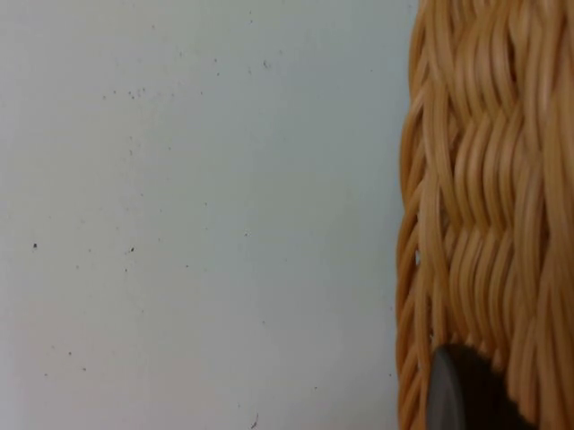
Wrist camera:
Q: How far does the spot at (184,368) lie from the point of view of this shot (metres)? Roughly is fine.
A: 0.21 metres
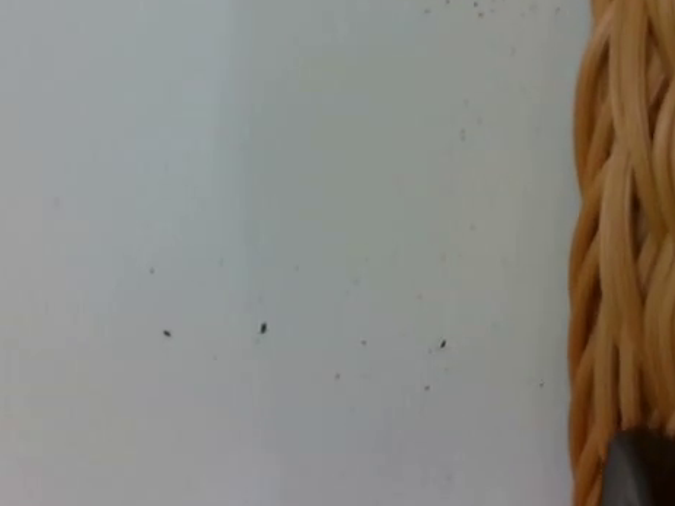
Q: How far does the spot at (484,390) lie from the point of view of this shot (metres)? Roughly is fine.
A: 0.15 metres
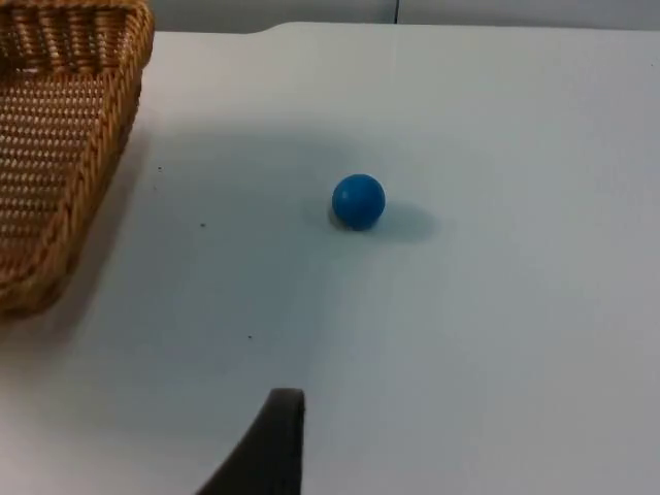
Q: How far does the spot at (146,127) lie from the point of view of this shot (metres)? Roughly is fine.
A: 0.61 metres
